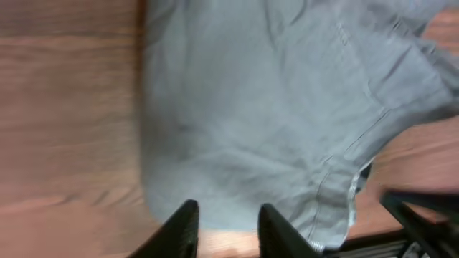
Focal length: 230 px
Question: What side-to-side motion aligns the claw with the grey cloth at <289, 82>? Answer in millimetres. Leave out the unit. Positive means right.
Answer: 57

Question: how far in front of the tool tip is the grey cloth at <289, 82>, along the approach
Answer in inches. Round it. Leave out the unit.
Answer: 6

